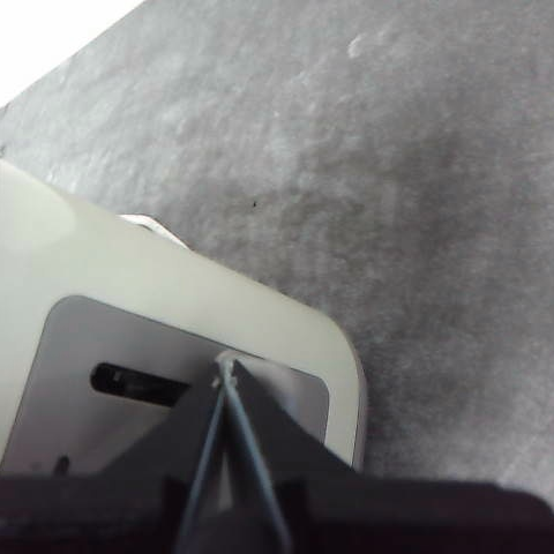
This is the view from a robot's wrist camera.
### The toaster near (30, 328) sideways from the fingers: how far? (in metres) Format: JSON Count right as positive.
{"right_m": -0.045}

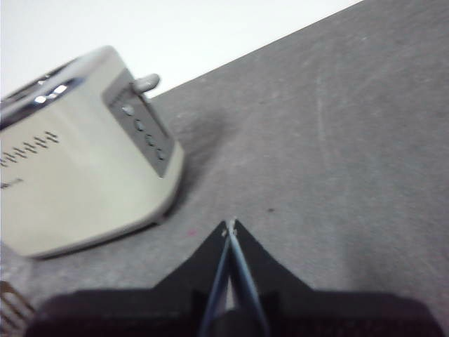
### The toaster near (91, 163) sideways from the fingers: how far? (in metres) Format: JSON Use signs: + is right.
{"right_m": -0.137}

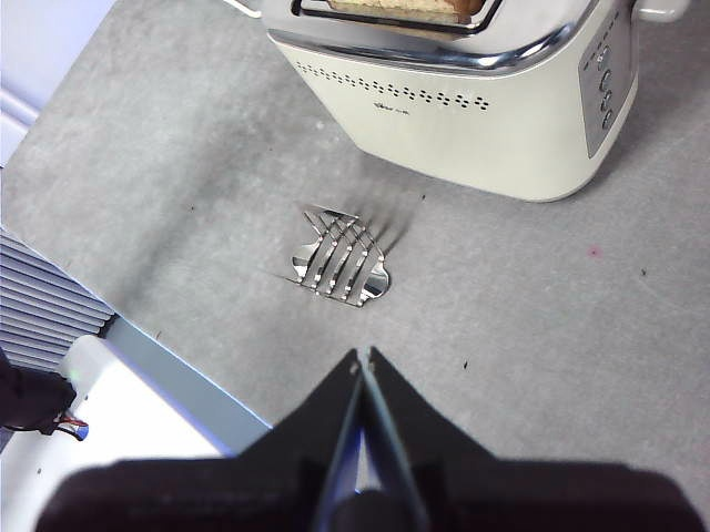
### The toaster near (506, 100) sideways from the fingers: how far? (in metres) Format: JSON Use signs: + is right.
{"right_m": 0.084}

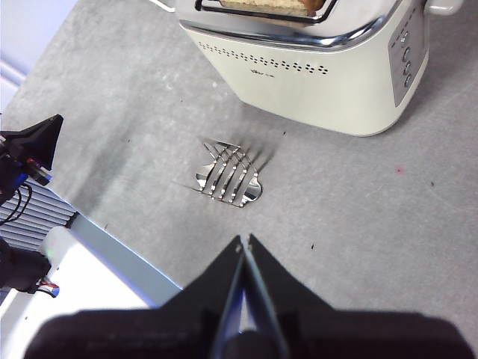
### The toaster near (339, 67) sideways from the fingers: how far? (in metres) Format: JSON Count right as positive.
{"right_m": 0.082}

